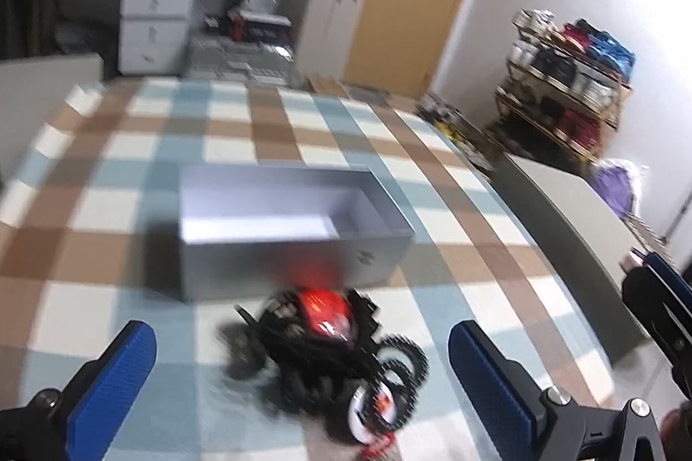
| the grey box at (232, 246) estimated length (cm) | 19.8 |
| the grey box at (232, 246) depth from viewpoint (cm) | 21.3 |
